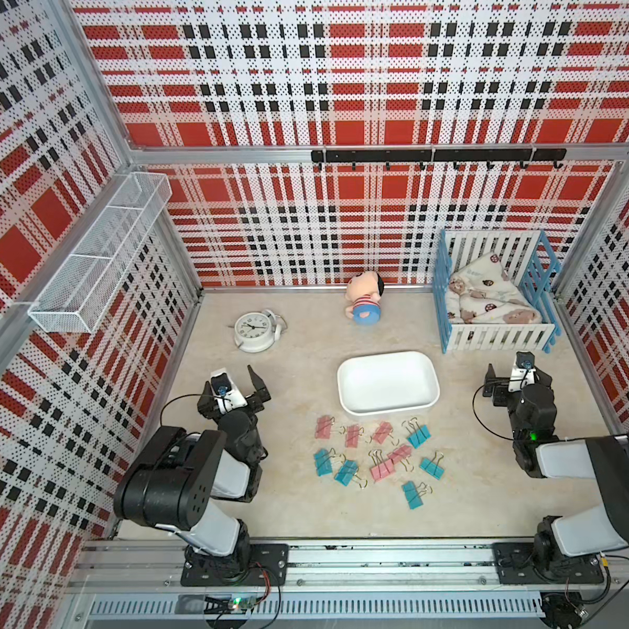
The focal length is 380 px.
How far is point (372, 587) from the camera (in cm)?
73.2
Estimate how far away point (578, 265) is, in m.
1.157
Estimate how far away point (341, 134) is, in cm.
89.9
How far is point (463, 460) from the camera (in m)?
0.886
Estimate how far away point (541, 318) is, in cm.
105.9
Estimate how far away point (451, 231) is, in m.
1.123
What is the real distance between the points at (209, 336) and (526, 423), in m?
0.869
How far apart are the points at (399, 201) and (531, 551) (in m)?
0.870
